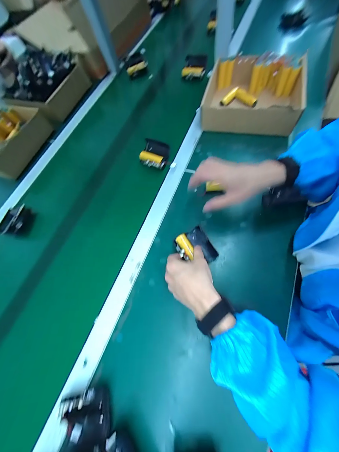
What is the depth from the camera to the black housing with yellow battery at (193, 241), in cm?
37.0
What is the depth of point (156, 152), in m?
0.47
